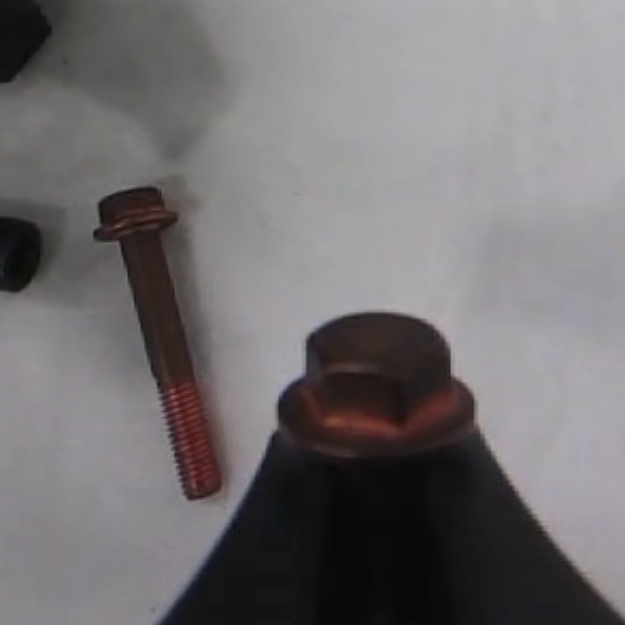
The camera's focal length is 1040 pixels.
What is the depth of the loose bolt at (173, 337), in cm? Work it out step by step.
True size: about 7.3 cm
Edges: (123, 192), (222, 477)
Apparent size = sqrt((222 - 123)^2 + (477 - 192)^2) = 302 px
Distance from the camera = focal length * true size / apparent size = 1040 * 7.3 / 302 = 25.1 cm
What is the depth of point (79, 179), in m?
0.269
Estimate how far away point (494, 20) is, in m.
0.262
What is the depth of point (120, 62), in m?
0.273
